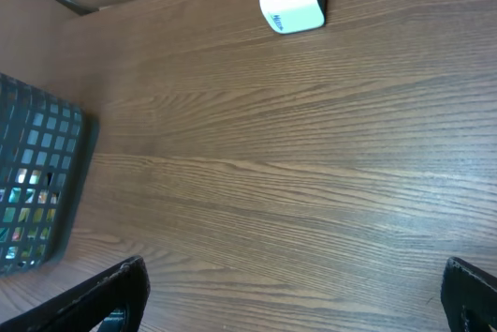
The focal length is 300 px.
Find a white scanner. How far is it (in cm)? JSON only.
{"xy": [292, 11], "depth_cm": 44.1}
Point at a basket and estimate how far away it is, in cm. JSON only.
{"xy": [47, 131], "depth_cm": 57.8}
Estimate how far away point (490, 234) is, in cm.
31.7
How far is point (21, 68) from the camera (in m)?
0.895
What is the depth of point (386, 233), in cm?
36.4
